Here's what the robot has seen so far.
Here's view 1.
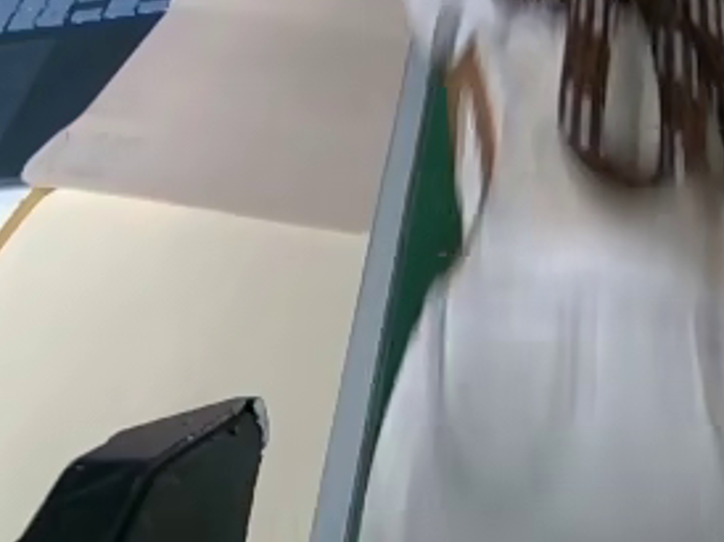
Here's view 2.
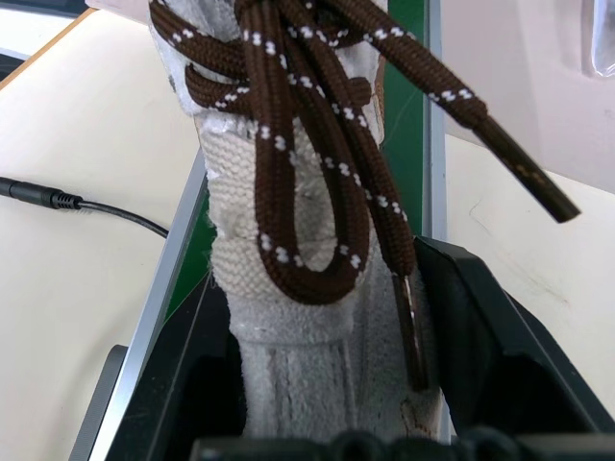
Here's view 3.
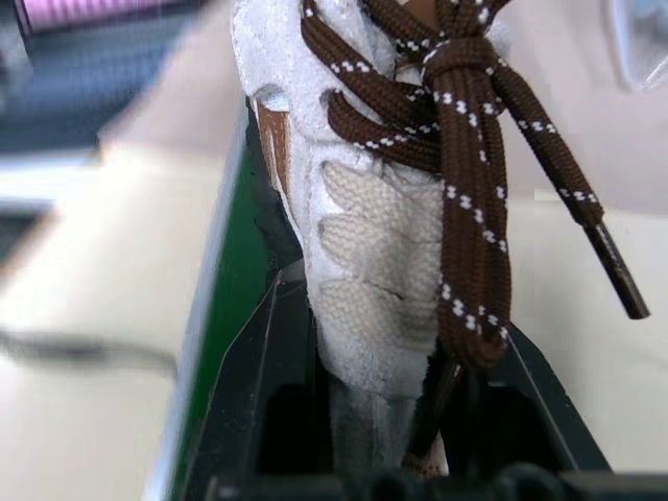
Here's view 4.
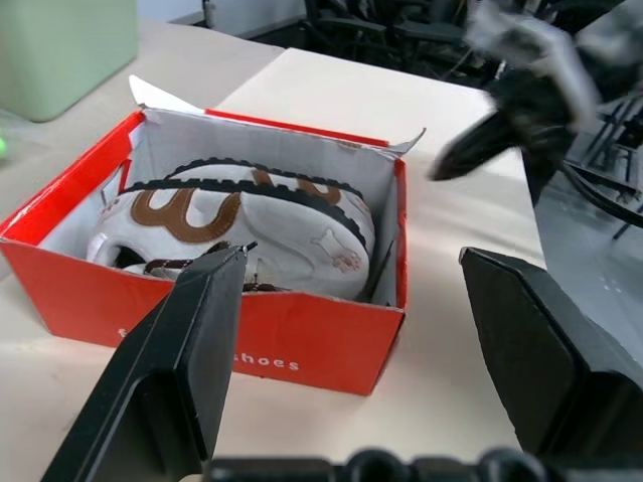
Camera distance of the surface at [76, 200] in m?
0.24 m
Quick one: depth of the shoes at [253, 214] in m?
0.22 m
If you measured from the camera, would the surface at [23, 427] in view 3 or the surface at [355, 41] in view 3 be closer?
the surface at [355, 41] in view 3
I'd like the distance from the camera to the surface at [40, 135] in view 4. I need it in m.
0.40 m
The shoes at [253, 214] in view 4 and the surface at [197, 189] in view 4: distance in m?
0.04 m
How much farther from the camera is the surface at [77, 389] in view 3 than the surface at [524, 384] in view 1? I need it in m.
0.12 m
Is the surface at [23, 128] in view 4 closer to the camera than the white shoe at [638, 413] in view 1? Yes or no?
no
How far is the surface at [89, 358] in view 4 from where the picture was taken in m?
0.23 m
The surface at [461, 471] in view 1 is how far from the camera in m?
0.11 m
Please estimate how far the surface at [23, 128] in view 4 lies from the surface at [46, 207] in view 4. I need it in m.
0.25 m
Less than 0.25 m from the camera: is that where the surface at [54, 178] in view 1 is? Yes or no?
no
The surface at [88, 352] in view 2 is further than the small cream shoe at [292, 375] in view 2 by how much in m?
0.12 m
